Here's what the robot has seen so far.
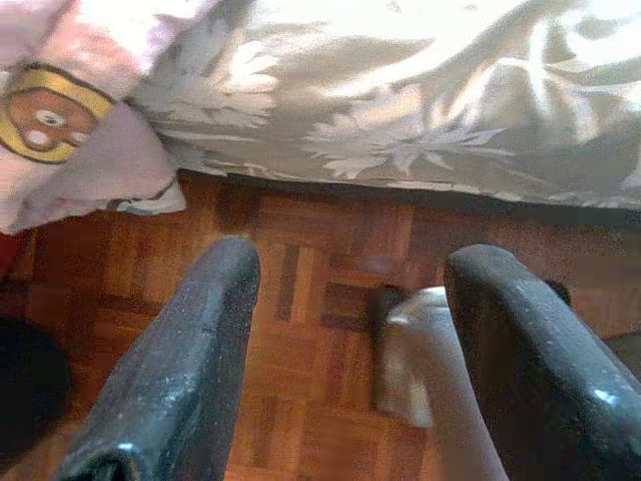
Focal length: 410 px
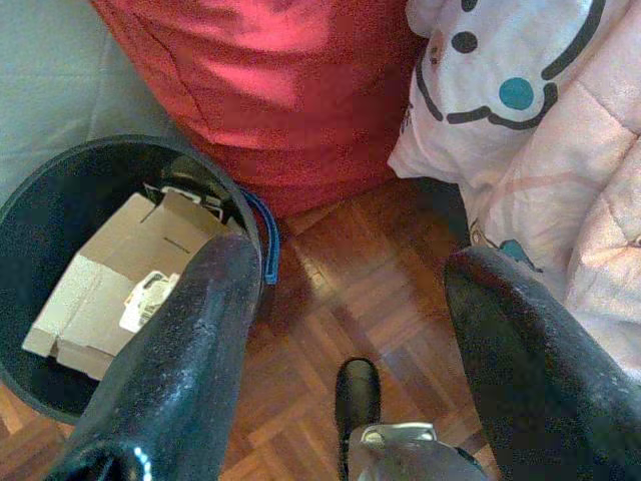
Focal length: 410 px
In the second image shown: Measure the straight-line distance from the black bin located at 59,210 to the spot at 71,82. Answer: Close to 144 mm.
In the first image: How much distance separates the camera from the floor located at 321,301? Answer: Its depth is about 683 mm.
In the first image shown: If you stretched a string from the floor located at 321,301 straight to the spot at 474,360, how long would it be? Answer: It's about 601 mm.
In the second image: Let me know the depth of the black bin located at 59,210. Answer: Maybe 465 mm.
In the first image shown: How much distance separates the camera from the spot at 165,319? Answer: I'd say 65 mm.
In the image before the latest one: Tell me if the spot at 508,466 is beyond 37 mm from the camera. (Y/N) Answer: Y
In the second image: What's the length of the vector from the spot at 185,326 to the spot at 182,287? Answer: Around 11 mm.
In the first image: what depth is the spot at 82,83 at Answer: Close to 228 mm.
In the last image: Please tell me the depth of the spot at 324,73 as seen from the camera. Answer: About 385 mm.
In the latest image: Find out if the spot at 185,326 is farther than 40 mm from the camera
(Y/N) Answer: Y
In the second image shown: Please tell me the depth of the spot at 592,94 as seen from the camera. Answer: Approximately 269 mm.
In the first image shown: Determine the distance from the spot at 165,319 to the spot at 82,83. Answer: It comes to 222 mm.
